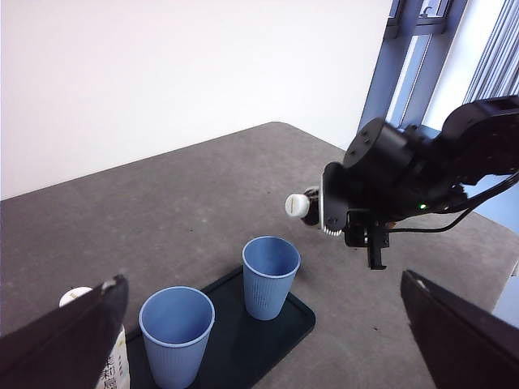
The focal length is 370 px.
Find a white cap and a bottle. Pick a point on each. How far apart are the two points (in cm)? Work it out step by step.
White cap: at (298, 203), depth ≈ 46.6 cm
Bottle: at (114, 377), depth ≈ 33.8 cm
Difference in the image plane ≈ 23.8 cm
Depth difference = 46.6 - 33.8 = 12.8 cm
Straight-line distance = √(difference in the image plane² + depth difference²) = √(23.8² + 12.8²) = 27.0 cm
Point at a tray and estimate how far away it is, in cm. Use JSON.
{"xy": [246, 346], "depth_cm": 52.4}
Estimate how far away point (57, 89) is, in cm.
69.8
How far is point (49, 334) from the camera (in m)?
0.085
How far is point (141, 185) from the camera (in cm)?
82.8
